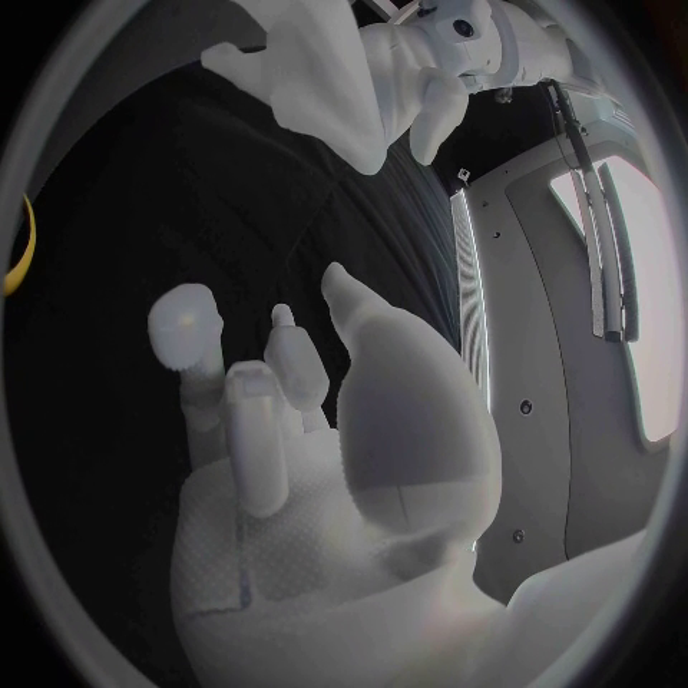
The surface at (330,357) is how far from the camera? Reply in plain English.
The scene depth at the surface at (330,357) is 60.0 centimeters.
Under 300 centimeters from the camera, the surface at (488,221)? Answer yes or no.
Yes.
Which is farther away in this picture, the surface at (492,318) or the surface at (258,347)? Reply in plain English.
Between the surface at (492,318) and the surface at (258,347), the object deeper in the scene is the surface at (492,318).
